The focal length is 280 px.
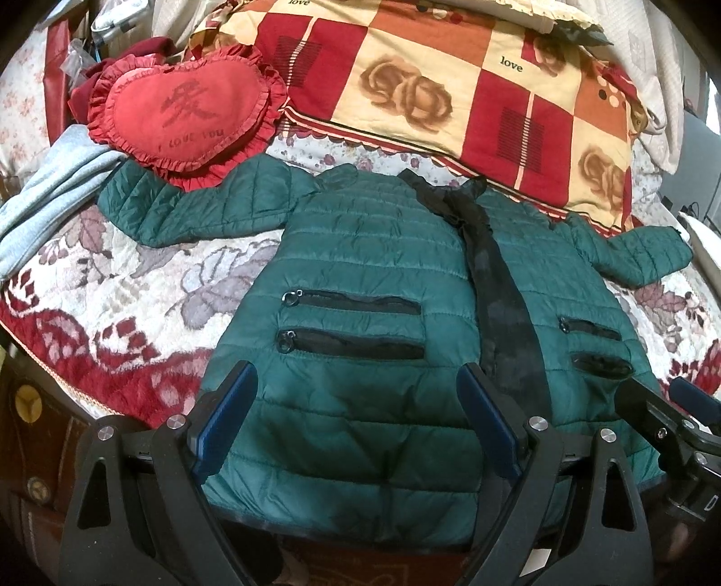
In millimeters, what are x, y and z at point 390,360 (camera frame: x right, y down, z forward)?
(23, 46, 192)

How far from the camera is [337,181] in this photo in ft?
1.382

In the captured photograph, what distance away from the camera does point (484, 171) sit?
0.480m

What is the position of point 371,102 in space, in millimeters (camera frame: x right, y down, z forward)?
(30, -396, 470)

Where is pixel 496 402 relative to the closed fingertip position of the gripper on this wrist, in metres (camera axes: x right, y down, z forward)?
(0.047, 0.001, -0.051)

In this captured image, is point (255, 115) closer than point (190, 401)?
No

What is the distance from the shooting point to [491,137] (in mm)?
465

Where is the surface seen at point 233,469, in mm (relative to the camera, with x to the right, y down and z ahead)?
(-81, 114, 145)

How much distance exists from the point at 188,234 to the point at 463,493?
42.5cm

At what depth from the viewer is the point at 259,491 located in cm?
13.9

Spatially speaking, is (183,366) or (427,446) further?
(183,366)

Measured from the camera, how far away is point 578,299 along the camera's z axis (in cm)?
24.8

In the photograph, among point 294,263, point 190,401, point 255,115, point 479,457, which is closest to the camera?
point 479,457

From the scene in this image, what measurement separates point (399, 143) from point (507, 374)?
0.468 meters

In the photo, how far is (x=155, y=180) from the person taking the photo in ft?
1.219

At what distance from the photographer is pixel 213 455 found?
0.066 m

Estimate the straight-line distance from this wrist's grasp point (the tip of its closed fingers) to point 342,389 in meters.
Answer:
0.056

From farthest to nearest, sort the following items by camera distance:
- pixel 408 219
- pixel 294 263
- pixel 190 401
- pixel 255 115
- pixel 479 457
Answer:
pixel 255 115 > pixel 408 219 > pixel 294 263 > pixel 190 401 > pixel 479 457

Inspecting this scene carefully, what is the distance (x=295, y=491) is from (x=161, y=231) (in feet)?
1.326

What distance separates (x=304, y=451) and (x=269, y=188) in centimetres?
32.7

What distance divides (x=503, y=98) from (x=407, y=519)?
71.0 centimetres

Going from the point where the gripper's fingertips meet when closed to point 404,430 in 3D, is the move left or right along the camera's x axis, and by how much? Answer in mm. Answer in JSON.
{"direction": "right", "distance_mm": 30}

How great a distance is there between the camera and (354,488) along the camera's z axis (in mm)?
142

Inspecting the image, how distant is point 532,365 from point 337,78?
1.987ft

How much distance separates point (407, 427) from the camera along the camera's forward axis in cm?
16.1

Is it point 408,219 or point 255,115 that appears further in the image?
point 255,115

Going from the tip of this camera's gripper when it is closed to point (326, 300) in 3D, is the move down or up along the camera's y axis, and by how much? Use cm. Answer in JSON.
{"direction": "up", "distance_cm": 3.1}
